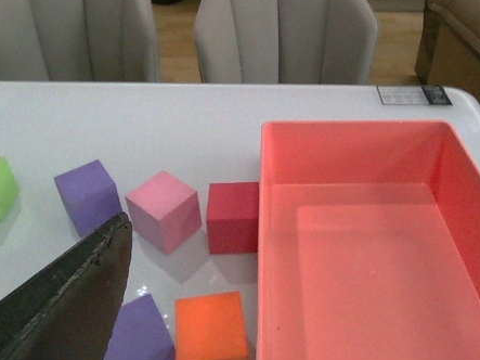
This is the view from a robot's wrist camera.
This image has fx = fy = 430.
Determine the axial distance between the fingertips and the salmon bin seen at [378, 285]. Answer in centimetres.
Around 25.9 centimetres.

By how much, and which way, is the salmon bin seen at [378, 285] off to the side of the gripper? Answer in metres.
Right: 0.110 metres.

